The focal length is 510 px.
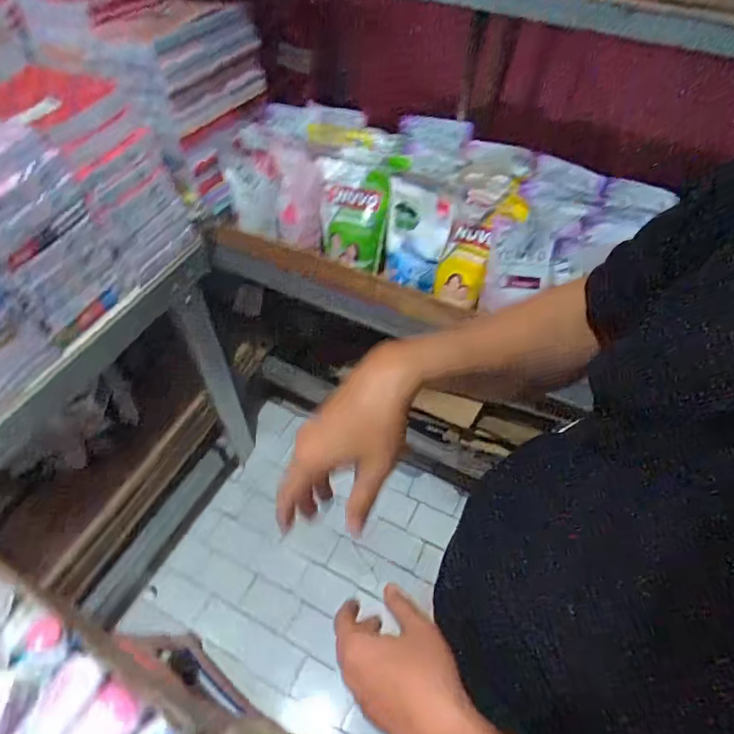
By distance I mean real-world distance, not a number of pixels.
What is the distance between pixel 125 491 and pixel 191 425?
0.218 meters

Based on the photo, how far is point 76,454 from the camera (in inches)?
43.54

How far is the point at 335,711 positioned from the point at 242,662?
251 mm

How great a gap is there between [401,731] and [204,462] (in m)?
1.164

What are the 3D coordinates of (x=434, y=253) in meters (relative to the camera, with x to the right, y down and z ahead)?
(0.111, -0.188, 0.837)

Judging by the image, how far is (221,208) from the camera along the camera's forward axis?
1.012 m

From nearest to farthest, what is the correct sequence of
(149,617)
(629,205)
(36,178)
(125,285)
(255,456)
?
(36,178) → (629,205) → (125,285) → (149,617) → (255,456)

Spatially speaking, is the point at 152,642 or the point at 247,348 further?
the point at 247,348

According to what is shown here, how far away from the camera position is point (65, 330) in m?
0.815

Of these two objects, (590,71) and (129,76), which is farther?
(590,71)

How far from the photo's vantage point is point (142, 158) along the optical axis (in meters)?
0.861

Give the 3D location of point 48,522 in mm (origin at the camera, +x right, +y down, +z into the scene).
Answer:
(-694, 338, 1101)

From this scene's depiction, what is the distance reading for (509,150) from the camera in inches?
35.37

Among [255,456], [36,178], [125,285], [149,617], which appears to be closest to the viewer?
[36,178]

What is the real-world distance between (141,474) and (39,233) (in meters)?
0.684

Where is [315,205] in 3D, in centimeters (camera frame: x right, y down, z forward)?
(-9.3, -29.0, 90.9)

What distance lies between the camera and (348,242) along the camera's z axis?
899 mm

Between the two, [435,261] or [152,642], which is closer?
[435,261]

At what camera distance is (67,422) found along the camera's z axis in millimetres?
1059

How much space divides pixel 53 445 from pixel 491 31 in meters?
1.189

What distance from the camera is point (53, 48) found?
2.983 ft

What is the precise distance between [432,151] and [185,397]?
81.5 cm

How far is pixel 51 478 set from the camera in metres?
1.088
